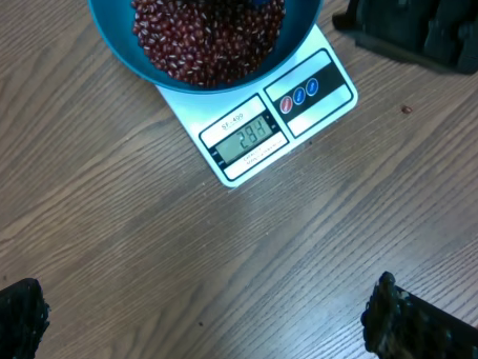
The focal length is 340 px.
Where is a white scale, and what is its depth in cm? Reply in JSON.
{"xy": [247, 123], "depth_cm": 32.0}
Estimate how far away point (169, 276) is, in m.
0.348
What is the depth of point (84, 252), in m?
0.349
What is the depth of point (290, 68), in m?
0.314
